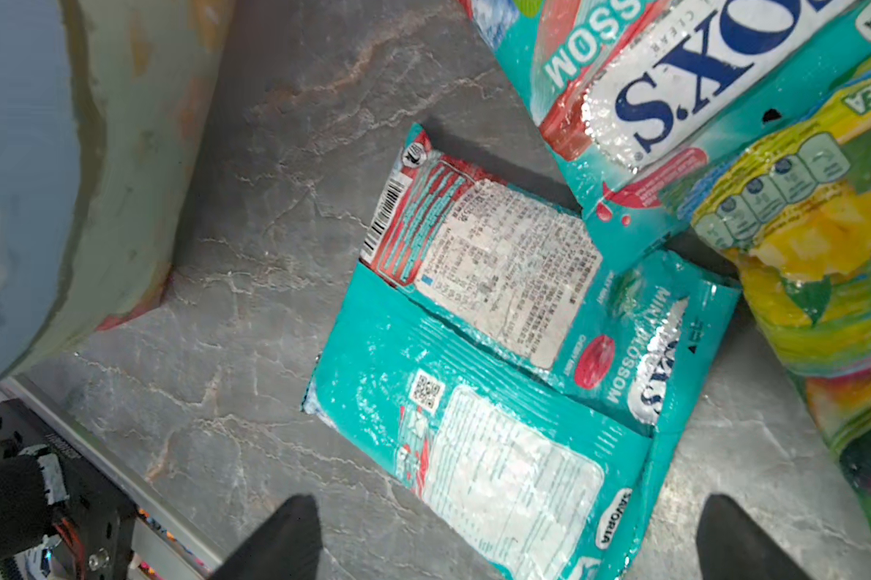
The true width of the teal packet at <535, 466> is 5.2 inches.
The teal packet at <535, 466> lies at roughly 6.5 inches from the camera.
